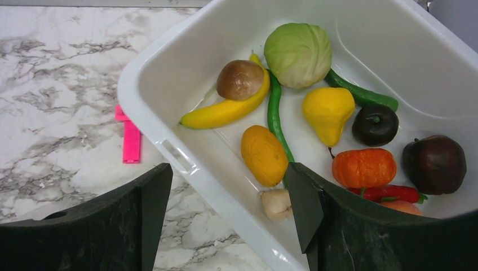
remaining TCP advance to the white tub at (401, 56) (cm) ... 20.5
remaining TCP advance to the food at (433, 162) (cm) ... 10.0
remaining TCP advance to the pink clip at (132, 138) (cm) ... 16.1
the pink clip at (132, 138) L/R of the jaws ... left
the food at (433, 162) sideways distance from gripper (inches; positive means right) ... 10.7
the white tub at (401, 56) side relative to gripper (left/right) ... right
